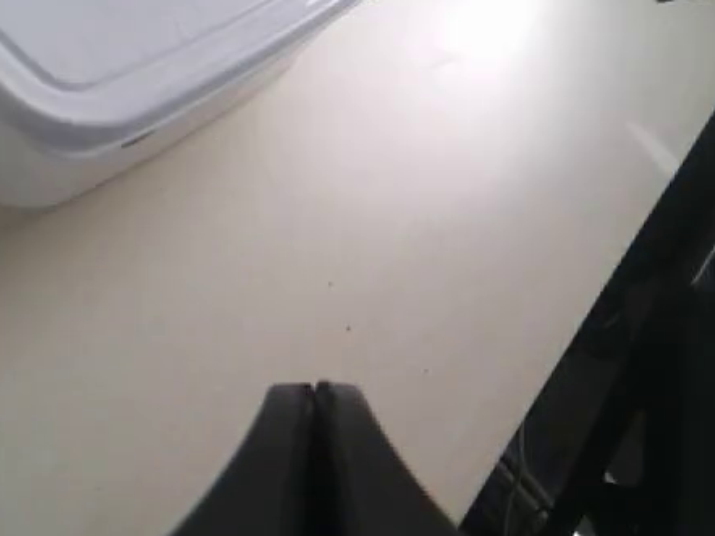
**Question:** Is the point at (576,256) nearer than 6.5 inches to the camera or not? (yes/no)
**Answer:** no

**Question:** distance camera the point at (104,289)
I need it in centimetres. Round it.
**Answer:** About 26 centimetres from the camera.

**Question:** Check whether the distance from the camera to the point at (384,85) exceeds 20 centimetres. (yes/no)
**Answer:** yes

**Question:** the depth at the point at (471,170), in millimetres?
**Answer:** Its depth is about 381 millimetres.

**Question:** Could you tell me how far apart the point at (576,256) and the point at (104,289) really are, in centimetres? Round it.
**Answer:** Roughly 24 centimetres.

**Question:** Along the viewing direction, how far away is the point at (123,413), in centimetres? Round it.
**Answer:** About 25 centimetres from the camera.

